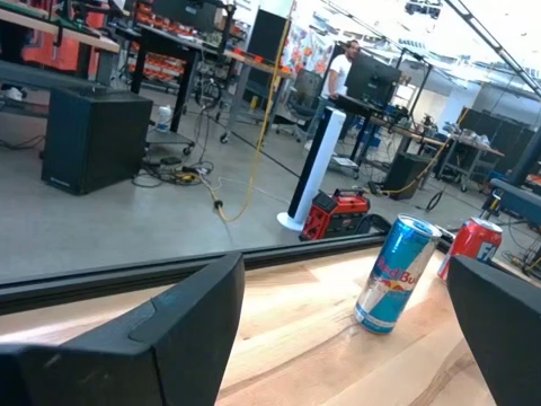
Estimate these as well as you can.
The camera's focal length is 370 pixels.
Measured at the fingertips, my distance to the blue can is 29.7 cm.
